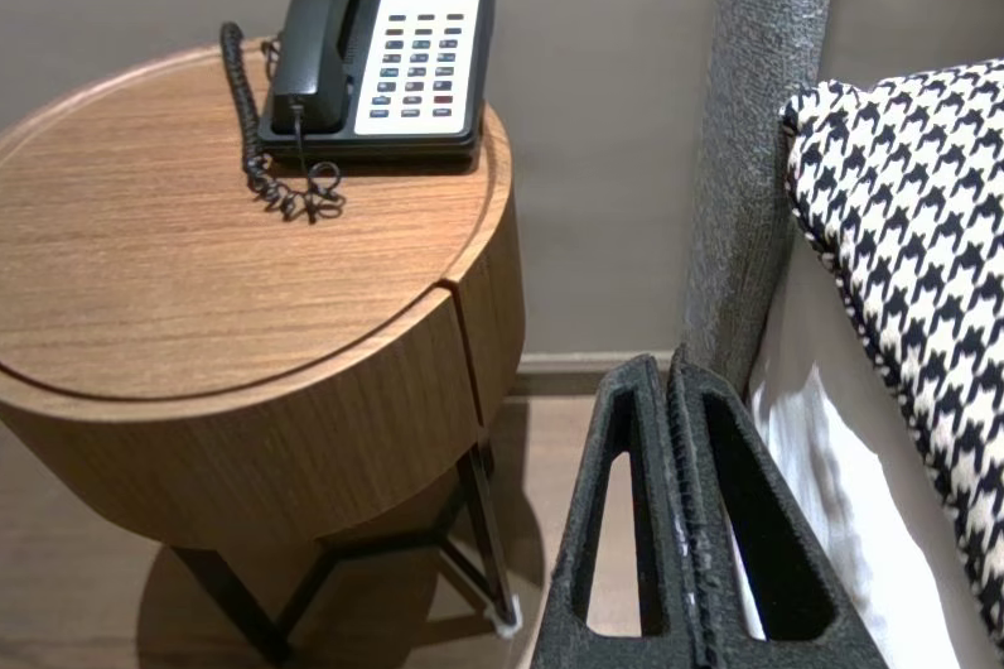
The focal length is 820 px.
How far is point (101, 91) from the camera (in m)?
0.631
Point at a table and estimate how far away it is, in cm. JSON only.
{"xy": [180, 270], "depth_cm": 51.6}
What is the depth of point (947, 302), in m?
0.365
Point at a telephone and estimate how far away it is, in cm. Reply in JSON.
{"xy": [382, 62], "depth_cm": 58.5}
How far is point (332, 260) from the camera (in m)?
0.522
